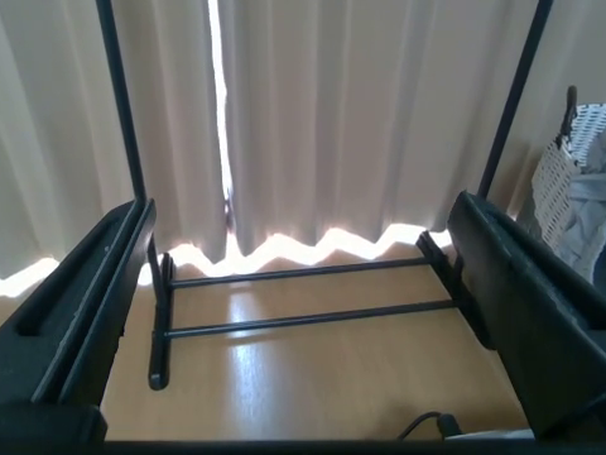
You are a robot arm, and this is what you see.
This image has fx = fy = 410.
Operator: What's the z-distance of point <381, 49> from the camera? Use cm. Round it.
Robot: 92 cm
Operator: Which is nearer to us in this shot, point <540, 90> or point <86, 23>?
Robot: Point <86, 23>
Operator: What's the spatial distance between point <147, 96> and point <354, 172>? Use cm. Round it.
Robot: 54 cm
Operator: Which would the camera see as farther away: point <147, 96> or point <354, 172>?
Robot: Point <354, 172>
Operator: the depth at point <291, 248>? Use cm. Round it.
Robot: 119 cm
Operator: Report the depth value at point <340, 354>. Use cm. Round it.
Robot: 94 cm
Operator: Quick check: how far is point <540, 90> from point <340, 354>? Use cm. Round it.
Robot: 79 cm
